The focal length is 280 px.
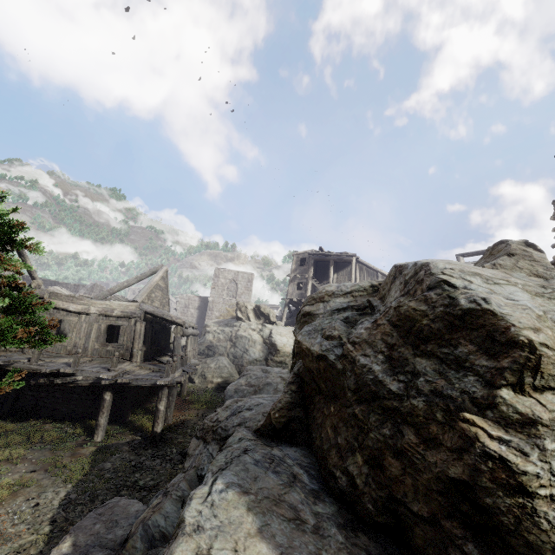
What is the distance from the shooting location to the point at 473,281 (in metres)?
3.22

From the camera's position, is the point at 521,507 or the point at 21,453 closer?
the point at 521,507

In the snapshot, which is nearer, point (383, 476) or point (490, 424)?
point (490, 424)

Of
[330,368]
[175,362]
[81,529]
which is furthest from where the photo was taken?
[175,362]

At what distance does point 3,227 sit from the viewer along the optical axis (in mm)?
4871

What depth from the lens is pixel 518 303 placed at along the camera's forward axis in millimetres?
2822

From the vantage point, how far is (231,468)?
4.03 meters

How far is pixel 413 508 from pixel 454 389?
4.08 feet

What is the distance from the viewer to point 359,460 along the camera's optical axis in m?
3.43

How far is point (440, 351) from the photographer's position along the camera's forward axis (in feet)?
9.99

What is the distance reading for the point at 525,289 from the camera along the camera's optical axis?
11.3ft

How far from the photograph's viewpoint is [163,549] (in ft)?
15.0

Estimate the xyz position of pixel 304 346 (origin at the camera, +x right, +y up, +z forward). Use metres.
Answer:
(0.49, -1.25, 5.02)

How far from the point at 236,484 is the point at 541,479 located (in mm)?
3269

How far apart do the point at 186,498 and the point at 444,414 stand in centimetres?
584

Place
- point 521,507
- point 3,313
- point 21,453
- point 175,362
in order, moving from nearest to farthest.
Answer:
point 521,507, point 3,313, point 21,453, point 175,362

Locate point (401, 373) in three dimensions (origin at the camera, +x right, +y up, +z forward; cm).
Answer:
(146, -113, 328)

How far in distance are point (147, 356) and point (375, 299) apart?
50.9 ft

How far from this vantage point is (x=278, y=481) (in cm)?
376

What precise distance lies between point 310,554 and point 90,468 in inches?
358

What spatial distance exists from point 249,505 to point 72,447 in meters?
10.6

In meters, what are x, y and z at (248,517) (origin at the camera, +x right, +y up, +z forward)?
(-0.34, -2.81, 3.25)
